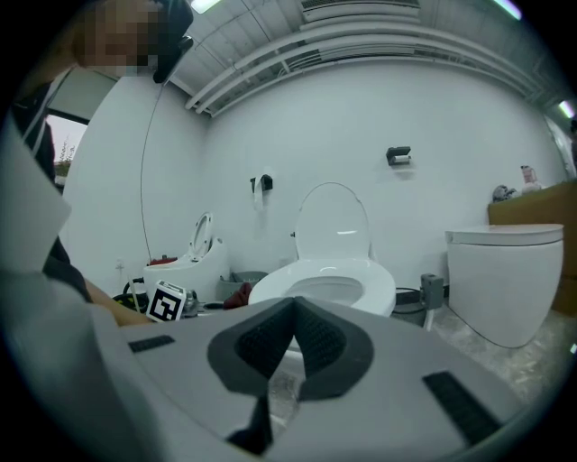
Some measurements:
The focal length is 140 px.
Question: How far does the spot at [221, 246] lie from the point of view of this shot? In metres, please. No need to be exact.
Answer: 1.01

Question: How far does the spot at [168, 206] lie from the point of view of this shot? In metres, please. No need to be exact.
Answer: 1.25

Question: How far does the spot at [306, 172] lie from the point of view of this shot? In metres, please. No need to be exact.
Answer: 1.09

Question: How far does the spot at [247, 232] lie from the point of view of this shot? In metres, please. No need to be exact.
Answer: 1.28

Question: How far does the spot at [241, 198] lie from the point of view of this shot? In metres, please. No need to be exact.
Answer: 1.34

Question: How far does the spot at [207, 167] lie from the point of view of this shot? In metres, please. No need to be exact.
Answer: 1.62

